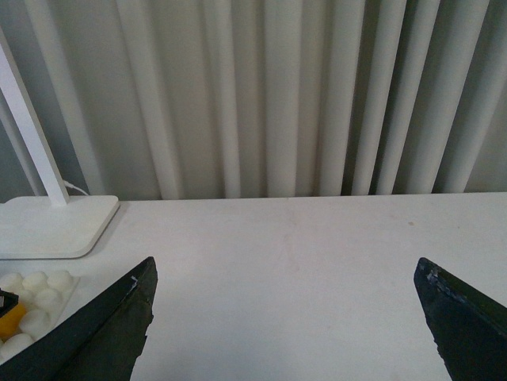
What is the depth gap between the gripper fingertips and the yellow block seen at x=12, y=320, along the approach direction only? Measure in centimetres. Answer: 15 centimetres.
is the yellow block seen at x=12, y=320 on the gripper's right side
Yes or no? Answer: No.
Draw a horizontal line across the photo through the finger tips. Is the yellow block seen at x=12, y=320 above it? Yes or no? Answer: No.
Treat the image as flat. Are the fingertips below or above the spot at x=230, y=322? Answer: Above.
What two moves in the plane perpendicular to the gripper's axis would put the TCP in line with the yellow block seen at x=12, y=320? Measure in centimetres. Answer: Left: 28 centimetres, down: 22 centimetres.
